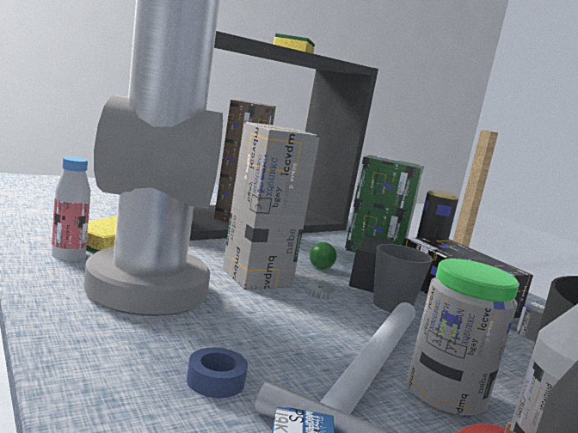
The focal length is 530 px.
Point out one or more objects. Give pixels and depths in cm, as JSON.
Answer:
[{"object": "block", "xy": [365, 263], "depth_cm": 75.7}, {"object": "box", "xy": [269, 205], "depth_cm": 67.3}, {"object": "bottle", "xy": [71, 210], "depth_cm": 67.0}, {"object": "ball", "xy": [322, 255], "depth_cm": 80.1}]

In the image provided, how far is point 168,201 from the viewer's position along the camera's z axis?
57.0cm

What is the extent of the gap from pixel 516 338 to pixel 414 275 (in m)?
0.16

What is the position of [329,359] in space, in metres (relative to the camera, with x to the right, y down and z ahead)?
(0.042, 0.147, 0.547)

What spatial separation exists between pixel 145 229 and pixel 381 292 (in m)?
0.32

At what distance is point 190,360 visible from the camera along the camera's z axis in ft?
1.51

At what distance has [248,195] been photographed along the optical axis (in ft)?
2.25

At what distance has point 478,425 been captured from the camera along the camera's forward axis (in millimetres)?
369

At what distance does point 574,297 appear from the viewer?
0.59 metres

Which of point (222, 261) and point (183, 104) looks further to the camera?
point (222, 261)

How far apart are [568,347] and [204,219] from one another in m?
0.67

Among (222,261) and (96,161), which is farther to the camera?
(222,261)

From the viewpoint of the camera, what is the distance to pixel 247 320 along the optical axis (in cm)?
60.4

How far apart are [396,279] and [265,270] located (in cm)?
17.0

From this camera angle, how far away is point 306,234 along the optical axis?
101.6cm

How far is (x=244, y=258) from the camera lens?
691 mm

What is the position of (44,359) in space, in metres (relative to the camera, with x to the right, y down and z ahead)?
(-0.213, 0.125, 0.457)

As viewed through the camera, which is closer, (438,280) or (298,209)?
(438,280)
